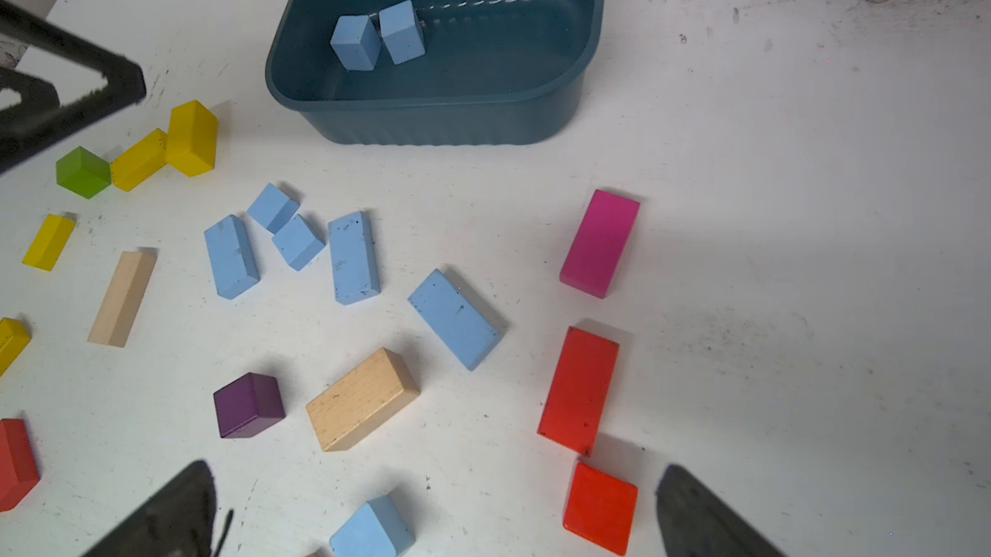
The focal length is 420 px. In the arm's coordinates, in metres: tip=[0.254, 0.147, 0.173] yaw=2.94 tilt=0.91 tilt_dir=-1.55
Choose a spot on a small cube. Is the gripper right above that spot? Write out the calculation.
Small cube: pixel (354, 38)
Where the gripper would land: (515, 464)
Error right in the image ~ -0.114 m
Error up in the image ~ 0.308 m
Image right, in the arm's axes = (cos(yaw), sin(yaw)) = (cos(2.94), sin(2.94)) = (-0.980, 0.200)
Image up, in the arm's axes = (-sin(yaw), cos(yaw)) = (-0.200, -0.980)
Move = error right * image right + error up * image up = -0.114 * (-0.980, 0.200) + 0.308 * (-0.200, -0.980) = (0.050, -0.325) m
New position = tip + move = (0.254, 0.147) + (0.050, -0.325) = (0.304, -0.178) m
Length of the move = sqrt(0.050**2 + (-0.325)**2) = 0.329 m
Lined up (within 0.02 m)? 0.329 >= 0.02, so no
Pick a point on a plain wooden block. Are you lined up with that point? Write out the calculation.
Plain wooden block: pixel (374, 390)
Where the gripper would land: (515, 464)
Error right in the image ~ -0.078 m
Error up in the image ~ 0.037 m
Image right, in the arm's axes = (cos(yaw), sin(yaw)) = (cos(2.94), sin(2.94)) = (-0.980, 0.200)
Image up, in the arm's axes = (-sin(yaw), cos(yaw)) = (-0.200, -0.980)
Move = error right * image right + error up * image up = -0.078 * (-0.980, 0.200) + 0.037 * (-0.200, -0.980) = (0.069, -0.052) m
New position = tip + move = (0.254, 0.147) + (0.069, -0.052) = (0.323, 0.095) m
Length of the move = sqrt(0.069**2 + (-0.052)**2) = 0.086 m
Lined up (within 0.02 m)? 0.086 >= 0.02, so no
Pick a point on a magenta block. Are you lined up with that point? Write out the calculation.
Magenta block: pixel (607, 222)
Where the gripper would land: (515, 464)
Error right in the image ~ 0.067 m
Error up in the image ~ 0.130 m
Image right, in the arm's axes = (cos(yaw), sin(yaw)) = (cos(2.94), sin(2.94)) = (-0.980, 0.200)
Image up, in the arm's axes = (-sin(yaw), cos(yaw)) = (-0.200, -0.980)
Move = error right * image right + error up * image up = 0.067 * (-0.980, 0.200) + 0.130 * (-0.200, -0.980) = (-0.092, -0.114) m
New position = tip + move = (0.254, 0.147) + (-0.092, -0.114) = (0.162, 0.033) m
Length of the move = sqrt((-0.092)**2 + (-0.114)**2) = 0.146 m
Lined up (within 0.02 m)? 0.146 >= 0.02, so no
